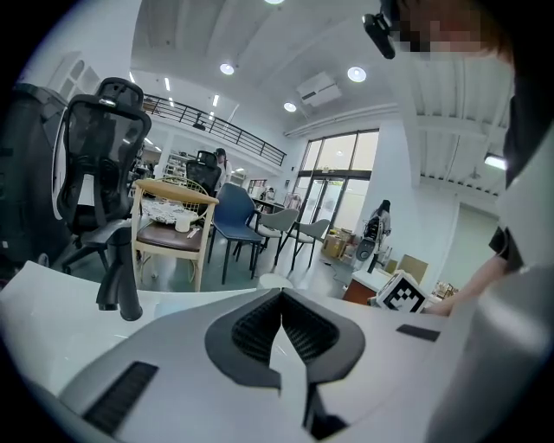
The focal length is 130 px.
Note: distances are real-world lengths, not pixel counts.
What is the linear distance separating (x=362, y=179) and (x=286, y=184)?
3333 millimetres

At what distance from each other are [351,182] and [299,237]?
3506mm

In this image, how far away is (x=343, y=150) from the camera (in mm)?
4317

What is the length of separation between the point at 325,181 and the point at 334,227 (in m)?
1.83

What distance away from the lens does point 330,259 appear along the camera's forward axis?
2719mm

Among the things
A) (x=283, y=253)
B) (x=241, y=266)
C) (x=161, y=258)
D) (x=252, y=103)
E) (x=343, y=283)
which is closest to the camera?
(x=161, y=258)

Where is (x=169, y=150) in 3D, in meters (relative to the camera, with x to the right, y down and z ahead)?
(-4.233, -2.828, 3.719)

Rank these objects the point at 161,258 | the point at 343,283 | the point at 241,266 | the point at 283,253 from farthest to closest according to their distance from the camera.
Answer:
the point at 283,253 → the point at 343,283 → the point at 241,266 → the point at 161,258

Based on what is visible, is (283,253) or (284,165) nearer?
(283,253)

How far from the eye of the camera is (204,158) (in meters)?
1.49

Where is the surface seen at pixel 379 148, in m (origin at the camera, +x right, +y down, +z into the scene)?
(3.010, -2.287, 3.062)

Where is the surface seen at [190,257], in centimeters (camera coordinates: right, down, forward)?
(-43.6, 16.5, 55.8)

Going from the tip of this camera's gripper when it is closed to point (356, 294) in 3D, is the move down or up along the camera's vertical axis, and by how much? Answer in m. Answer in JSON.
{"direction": "down", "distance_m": 0.420}

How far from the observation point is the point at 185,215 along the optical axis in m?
0.90

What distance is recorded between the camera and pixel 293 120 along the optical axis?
18.433ft

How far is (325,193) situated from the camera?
4.68 meters

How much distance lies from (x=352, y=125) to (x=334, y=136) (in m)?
0.94

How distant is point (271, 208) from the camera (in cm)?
204.0

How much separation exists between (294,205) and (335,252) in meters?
2.80

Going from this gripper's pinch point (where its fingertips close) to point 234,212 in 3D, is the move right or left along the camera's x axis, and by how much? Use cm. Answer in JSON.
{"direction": "left", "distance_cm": 46.9}

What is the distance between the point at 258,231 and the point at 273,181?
586.6 cm

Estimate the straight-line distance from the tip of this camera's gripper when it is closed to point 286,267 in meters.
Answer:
1.69

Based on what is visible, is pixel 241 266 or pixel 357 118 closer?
pixel 241 266

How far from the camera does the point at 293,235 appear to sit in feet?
5.94

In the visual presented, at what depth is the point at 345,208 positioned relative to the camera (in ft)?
13.09

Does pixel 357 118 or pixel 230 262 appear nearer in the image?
pixel 230 262

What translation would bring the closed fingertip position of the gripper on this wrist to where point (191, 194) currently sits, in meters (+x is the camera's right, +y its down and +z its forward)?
(-0.365, -0.174, 0.355)
